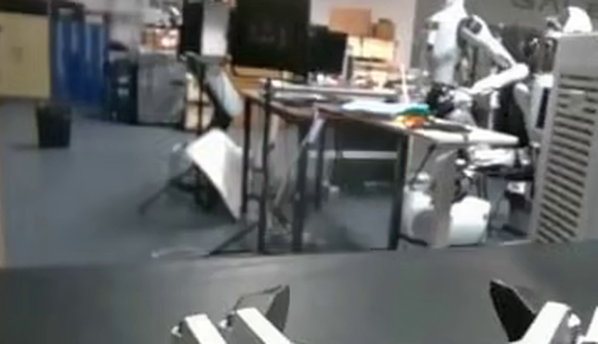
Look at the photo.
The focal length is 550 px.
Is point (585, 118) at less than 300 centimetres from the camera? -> yes
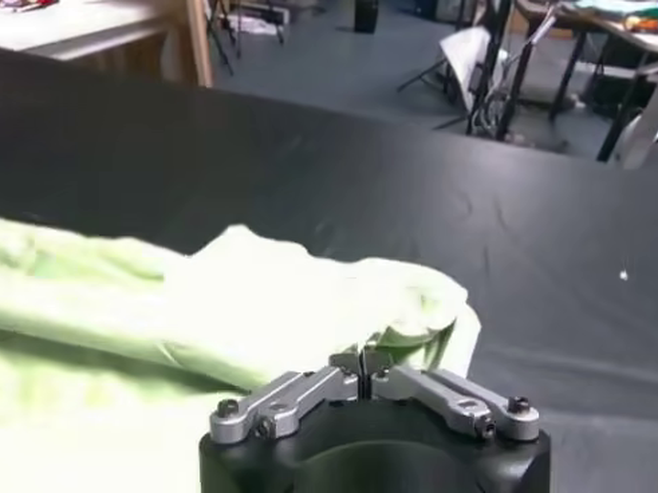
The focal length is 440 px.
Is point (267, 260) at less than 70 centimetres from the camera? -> yes
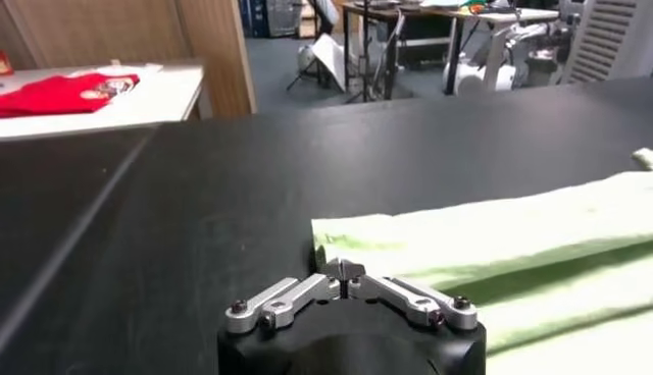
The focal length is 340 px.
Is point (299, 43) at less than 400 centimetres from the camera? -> no
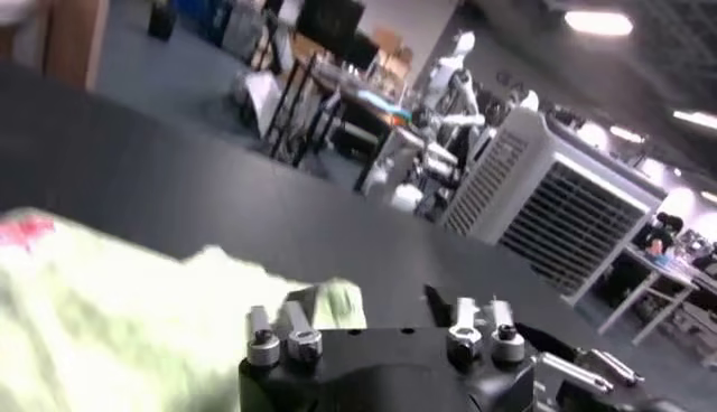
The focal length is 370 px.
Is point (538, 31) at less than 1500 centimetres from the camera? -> yes
